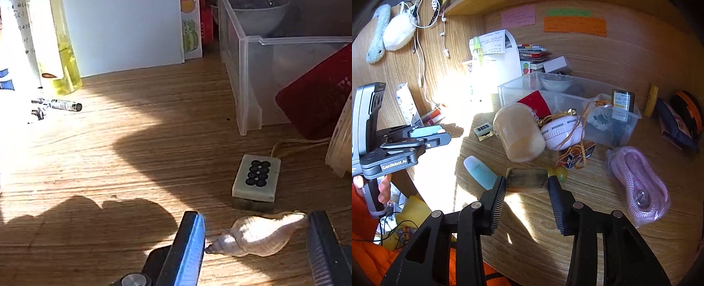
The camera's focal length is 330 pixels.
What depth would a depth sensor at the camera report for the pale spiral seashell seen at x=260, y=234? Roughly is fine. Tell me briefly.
That's 115 millimeters.
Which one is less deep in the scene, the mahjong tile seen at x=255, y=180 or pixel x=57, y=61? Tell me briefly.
The mahjong tile seen at x=255, y=180, I think.
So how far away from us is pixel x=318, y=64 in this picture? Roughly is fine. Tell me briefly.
Estimated at 205 millimeters.
